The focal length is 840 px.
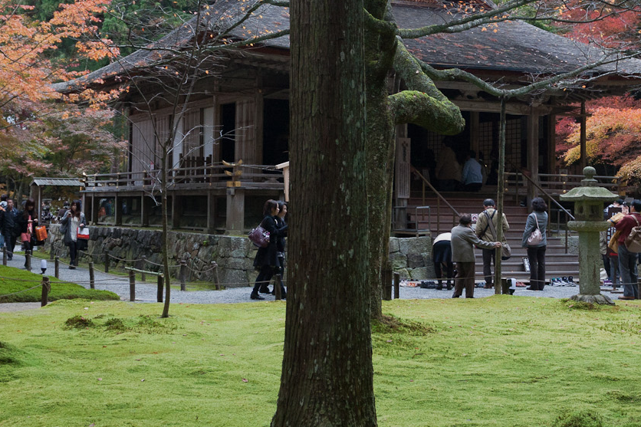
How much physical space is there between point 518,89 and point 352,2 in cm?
1057

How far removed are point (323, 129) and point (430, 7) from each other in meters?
19.3

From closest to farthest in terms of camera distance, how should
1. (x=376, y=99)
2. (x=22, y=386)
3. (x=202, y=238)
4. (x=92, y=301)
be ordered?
(x=22, y=386)
(x=376, y=99)
(x=92, y=301)
(x=202, y=238)

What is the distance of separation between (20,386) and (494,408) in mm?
3500

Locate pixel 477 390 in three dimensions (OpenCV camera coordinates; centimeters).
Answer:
(117, 132, 645)

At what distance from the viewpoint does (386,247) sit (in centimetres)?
1057

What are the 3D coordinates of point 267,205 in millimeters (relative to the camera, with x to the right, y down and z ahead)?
(-887, -136, 14003)

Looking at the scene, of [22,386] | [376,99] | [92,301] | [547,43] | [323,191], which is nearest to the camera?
[323,191]

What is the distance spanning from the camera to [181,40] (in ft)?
67.5

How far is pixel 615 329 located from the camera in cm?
993

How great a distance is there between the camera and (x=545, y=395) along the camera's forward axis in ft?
20.5

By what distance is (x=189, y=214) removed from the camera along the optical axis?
69.6 feet

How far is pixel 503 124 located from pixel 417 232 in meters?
6.00

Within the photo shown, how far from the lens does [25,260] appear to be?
65.6 ft

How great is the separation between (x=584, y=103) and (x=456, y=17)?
153 inches

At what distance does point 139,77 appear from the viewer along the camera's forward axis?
1801 cm

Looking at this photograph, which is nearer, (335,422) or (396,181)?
(335,422)

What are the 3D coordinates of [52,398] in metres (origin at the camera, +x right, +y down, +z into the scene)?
(-1.92, 1.31, 5.99)

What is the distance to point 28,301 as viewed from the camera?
12.8 m

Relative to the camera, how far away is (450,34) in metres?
21.2

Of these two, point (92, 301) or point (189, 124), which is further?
point (189, 124)

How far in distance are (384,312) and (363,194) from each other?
737cm
